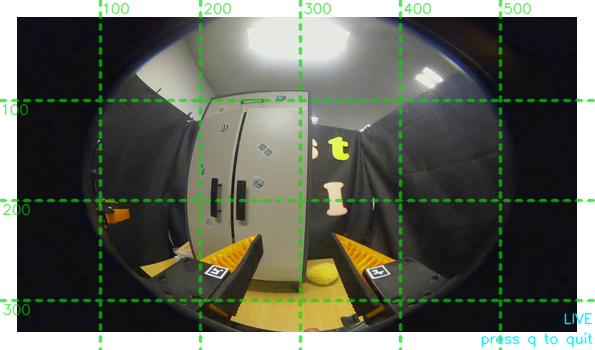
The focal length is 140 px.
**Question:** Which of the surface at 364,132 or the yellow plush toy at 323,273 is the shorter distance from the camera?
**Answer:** yellow plush toy at 323,273

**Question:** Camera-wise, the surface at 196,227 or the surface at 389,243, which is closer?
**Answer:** surface at 196,227

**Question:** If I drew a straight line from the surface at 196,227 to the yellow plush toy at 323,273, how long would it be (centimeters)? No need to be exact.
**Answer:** 65

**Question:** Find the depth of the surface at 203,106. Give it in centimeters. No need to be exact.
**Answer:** 210

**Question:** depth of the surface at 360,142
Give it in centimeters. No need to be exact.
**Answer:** 128

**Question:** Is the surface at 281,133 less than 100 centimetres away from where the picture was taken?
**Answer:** Yes

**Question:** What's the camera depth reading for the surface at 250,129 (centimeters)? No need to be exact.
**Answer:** 51

